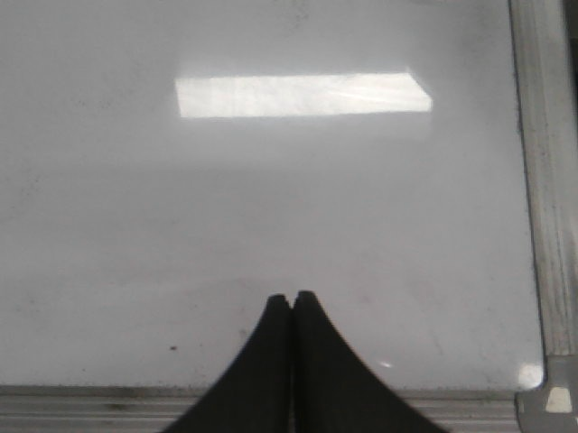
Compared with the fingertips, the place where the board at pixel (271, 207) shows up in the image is higher.
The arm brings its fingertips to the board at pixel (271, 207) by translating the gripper 1 cm left, 2 cm up and 5 cm forward.
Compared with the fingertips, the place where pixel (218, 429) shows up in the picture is lower.
